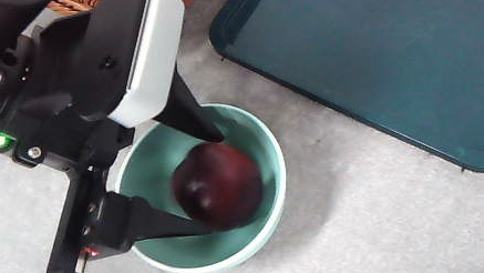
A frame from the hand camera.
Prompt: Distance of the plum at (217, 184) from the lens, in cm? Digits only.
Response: 32.1

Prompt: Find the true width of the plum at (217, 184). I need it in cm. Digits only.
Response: 6.1

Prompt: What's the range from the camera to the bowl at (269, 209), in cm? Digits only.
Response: 34.4

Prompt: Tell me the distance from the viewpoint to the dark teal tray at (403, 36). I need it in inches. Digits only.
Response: 15.4

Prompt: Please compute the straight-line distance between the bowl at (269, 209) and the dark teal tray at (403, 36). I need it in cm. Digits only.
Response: 17.6

